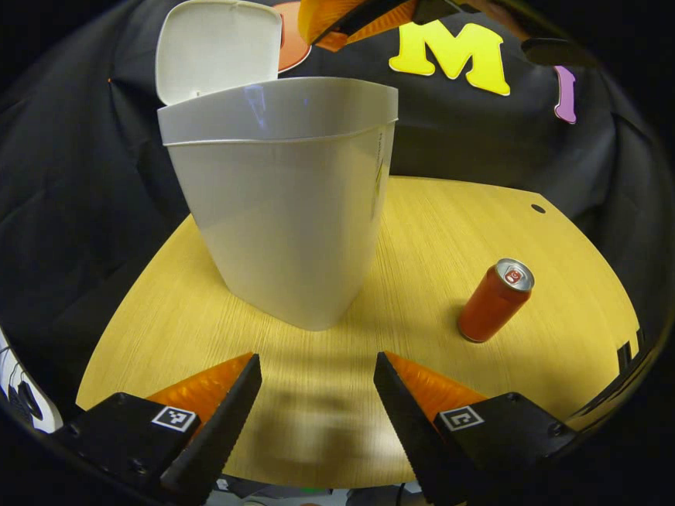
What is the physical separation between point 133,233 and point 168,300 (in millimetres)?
425

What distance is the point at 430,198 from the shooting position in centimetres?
55.8

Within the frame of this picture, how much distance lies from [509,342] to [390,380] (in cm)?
25.7

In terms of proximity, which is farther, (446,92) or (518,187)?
(518,187)

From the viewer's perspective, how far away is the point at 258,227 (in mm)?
186

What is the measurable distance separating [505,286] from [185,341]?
0.37 meters

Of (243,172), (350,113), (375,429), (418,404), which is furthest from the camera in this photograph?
(375,429)

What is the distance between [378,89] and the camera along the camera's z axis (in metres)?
0.15

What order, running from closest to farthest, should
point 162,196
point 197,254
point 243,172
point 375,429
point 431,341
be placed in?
1. point 243,172
2. point 375,429
3. point 431,341
4. point 197,254
5. point 162,196

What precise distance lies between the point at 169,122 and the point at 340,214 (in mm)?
171

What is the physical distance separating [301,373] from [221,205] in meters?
0.21

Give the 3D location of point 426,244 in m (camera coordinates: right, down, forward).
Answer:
(0.159, -0.019, 0.423)

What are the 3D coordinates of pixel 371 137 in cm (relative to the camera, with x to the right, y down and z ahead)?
(2.8, -10.2, 17.3)

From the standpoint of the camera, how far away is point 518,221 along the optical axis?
19.18 inches

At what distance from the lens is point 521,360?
23.1cm

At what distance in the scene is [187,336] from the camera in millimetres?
255

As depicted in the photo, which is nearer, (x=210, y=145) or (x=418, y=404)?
(x=418, y=404)

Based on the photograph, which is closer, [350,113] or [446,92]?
[350,113]

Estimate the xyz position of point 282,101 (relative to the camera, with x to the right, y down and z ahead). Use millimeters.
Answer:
(-29, -95, 110)

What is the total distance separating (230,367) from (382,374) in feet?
0.29

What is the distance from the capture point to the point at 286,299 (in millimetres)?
246

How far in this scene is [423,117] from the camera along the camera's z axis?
0.48 metres

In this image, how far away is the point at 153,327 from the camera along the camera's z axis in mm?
255
